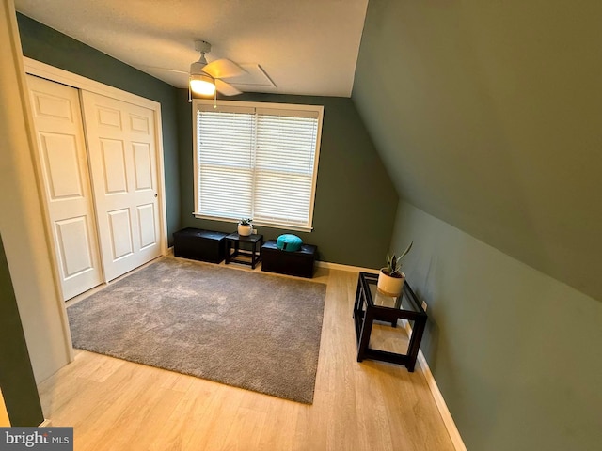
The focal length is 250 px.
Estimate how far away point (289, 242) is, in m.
3.393
